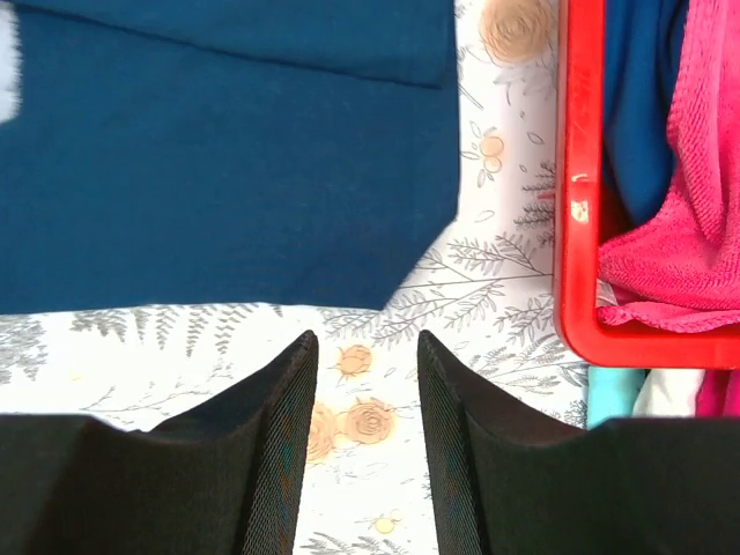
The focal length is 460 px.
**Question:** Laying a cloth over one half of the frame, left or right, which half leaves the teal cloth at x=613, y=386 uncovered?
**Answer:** left

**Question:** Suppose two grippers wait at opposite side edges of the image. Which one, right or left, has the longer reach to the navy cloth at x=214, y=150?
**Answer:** right

